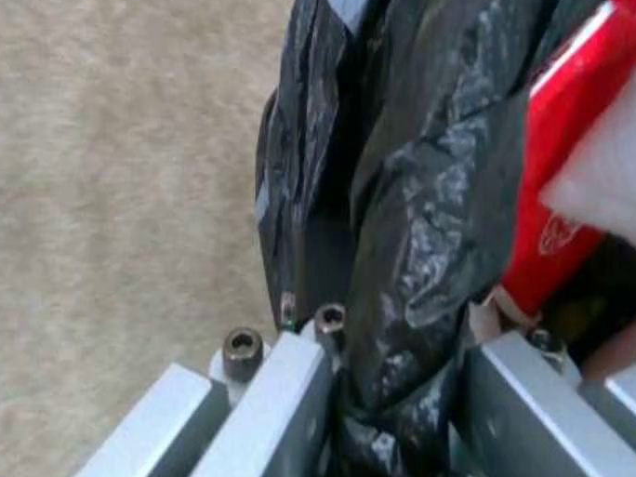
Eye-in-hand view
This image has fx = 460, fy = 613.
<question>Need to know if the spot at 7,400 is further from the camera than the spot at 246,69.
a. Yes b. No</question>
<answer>b. No</answer>
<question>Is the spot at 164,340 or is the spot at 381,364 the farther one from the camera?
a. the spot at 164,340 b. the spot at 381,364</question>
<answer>a. the spot at 164,340</answer>
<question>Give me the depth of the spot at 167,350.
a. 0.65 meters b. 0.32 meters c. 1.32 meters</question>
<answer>b. 0.32 meters</answer>
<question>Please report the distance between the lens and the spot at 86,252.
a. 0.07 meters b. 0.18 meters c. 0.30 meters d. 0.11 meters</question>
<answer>c. 0.30 meters</answer>
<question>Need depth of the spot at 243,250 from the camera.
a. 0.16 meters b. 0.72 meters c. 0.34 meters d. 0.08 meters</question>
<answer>c. 0.34 meters</answer>
